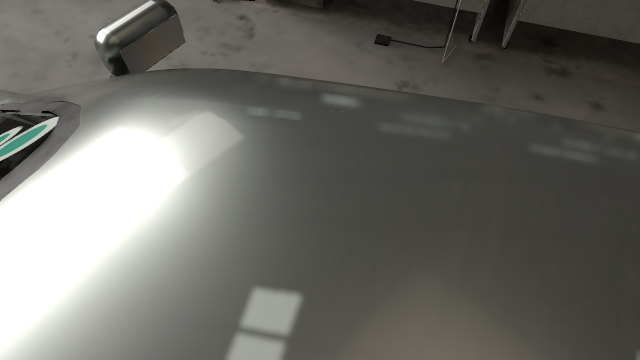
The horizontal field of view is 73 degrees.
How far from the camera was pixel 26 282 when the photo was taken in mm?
276

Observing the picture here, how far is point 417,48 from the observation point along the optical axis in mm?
2352

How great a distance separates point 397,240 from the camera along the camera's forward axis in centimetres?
25.4

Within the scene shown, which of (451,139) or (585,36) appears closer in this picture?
(451,139)

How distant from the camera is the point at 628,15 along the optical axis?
77.85 inches

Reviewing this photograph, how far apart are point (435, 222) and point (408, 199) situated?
0.023 meters

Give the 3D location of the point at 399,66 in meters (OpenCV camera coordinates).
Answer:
(0.418, -0.597, 2.279)

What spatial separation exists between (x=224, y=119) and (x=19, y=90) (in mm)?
2392

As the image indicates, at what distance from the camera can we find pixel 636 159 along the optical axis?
0.917ft

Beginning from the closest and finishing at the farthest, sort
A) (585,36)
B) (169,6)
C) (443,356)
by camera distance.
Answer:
(443,356)
(169,6)
(585,36)

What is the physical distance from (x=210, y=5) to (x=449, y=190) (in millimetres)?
2621

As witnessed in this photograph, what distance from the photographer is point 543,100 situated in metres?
2.144

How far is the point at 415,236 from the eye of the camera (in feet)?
0.833

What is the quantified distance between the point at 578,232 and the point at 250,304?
189 mm

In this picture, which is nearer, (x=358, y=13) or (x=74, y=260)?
(x=74, y=260)

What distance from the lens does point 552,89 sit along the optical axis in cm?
218.3

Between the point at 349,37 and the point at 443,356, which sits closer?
the point at 443,356

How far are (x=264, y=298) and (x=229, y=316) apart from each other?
2.1 centimetres

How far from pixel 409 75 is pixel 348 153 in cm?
205.5

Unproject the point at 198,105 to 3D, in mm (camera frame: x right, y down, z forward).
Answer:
(-105, -64, 373)

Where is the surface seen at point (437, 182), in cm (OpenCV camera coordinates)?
(7.5, 0.2, 27.7)

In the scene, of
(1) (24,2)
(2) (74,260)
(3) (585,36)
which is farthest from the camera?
(1) (24,2)

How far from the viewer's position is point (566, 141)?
293 mm
